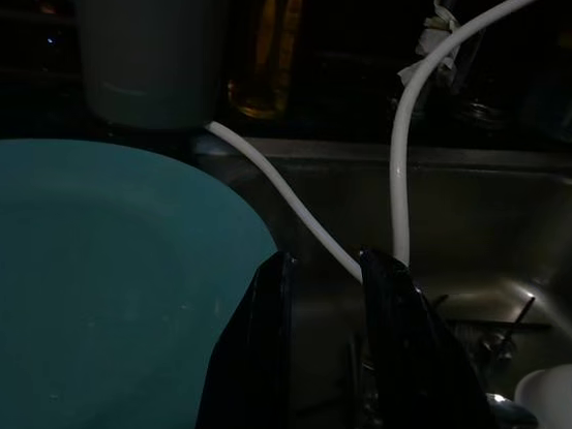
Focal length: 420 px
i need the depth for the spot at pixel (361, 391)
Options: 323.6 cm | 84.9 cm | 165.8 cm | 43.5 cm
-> 43.5 cm
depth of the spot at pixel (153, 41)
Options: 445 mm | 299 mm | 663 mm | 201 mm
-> 299 mm
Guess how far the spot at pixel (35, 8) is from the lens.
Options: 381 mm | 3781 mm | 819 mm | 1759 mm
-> 381 mm
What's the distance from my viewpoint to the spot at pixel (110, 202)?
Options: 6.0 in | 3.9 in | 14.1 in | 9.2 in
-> 9.2 in
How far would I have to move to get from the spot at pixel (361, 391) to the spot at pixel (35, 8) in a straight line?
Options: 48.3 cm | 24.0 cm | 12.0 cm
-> 48.3 cm
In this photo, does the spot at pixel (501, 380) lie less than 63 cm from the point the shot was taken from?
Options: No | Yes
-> Yes
